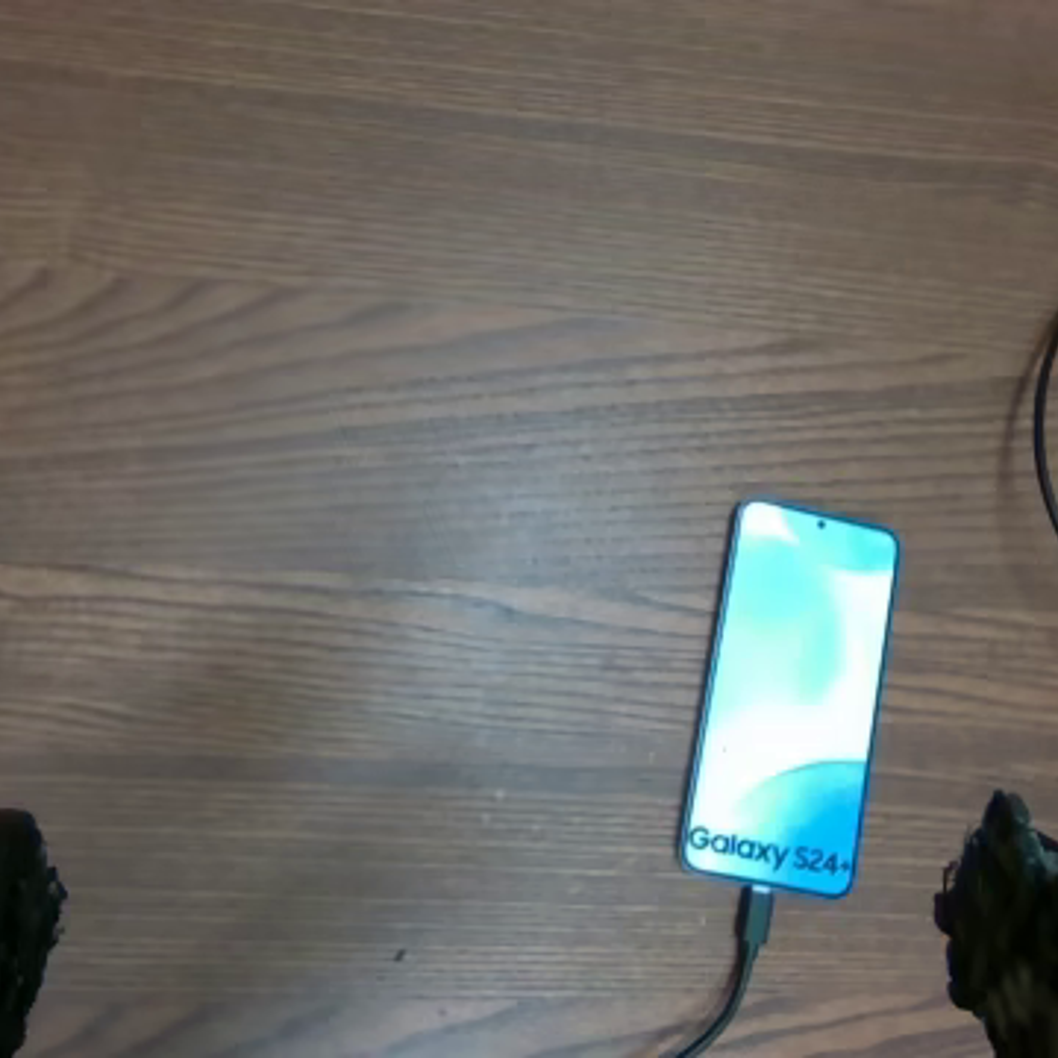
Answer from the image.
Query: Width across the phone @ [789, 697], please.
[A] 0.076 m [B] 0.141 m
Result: A
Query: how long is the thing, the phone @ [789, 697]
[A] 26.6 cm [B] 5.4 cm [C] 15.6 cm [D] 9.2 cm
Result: C
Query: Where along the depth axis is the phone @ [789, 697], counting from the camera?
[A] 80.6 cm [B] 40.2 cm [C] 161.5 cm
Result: B
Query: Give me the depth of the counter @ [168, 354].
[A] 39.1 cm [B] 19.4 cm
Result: A
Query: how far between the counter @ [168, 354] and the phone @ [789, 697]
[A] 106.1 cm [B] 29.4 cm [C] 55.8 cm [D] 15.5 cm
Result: B
